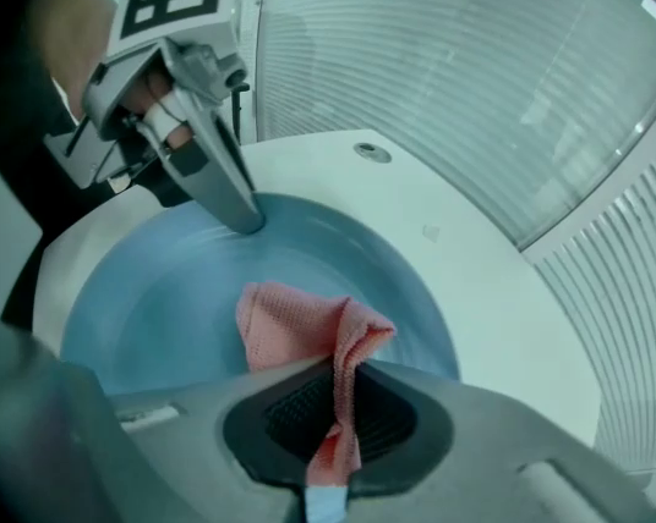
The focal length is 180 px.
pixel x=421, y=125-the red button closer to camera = not in the image
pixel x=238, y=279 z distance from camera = 5 inches
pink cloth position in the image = x=288, y=321
